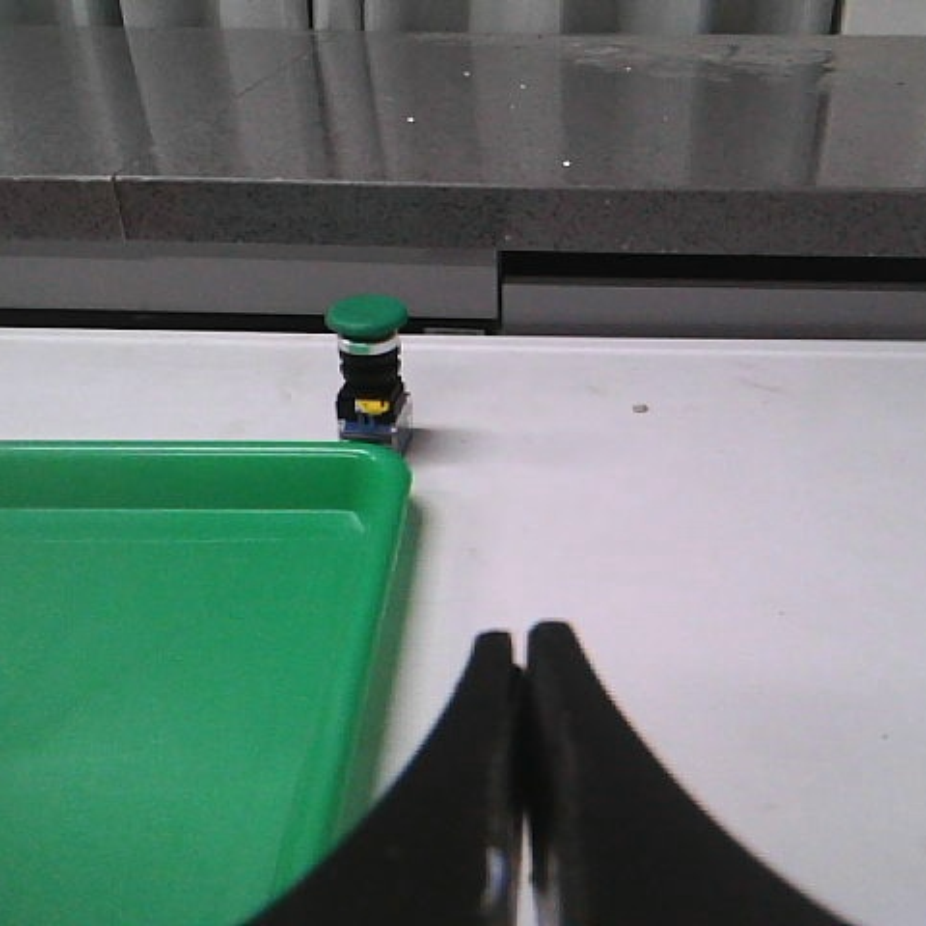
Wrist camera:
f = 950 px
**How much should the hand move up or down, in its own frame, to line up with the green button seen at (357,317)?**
3.0 centimeters down.

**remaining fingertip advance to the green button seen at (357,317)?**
About 33.3 centimeters.

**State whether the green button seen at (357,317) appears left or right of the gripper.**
Left.

